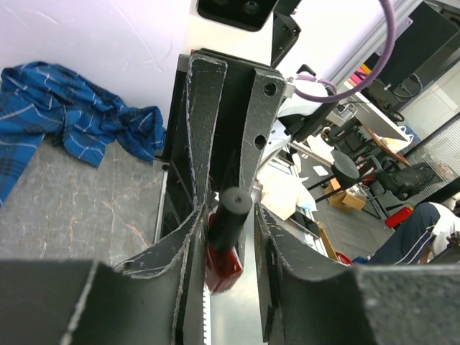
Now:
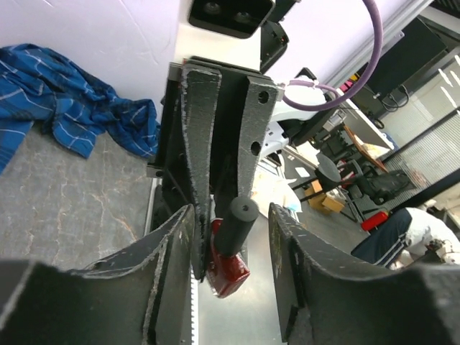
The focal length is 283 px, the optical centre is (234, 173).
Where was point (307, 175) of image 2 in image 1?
[326, 173]
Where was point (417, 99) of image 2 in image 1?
[438, 88]
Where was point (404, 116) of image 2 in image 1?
[425, 106]
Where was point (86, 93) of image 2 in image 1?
[95, 105]
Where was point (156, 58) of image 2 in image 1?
[160, 65]
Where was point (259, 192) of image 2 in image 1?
[270, 192]
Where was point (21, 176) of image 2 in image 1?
[34, 187]
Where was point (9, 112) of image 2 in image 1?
[21, 127]
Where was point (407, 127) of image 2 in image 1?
[429, 118]
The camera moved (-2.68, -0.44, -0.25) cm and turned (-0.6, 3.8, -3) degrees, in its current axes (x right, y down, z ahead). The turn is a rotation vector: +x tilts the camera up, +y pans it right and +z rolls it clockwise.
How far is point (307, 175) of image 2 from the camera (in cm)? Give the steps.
Same point in image 1: (326, 173)
Lens distortion: small
Without the rotation = (326, 173) rotated by (0.6, -3.8, 3) degrees = (306, 174)
Shift in x = 306 - 307 = -1 px, too small to triangulate
Depth ≈ 369.0 cm
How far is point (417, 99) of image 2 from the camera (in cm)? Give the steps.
Same point in image 1: (438, 88)
Lens distortion: small
Without the rotation = (438, 88) rotated by (0.6, -3.8, 3) degrees = (415, 98)
Shift in x = 415 - 417 = -2 px, too small to triangulate
Depth ≈ 414.0 cm
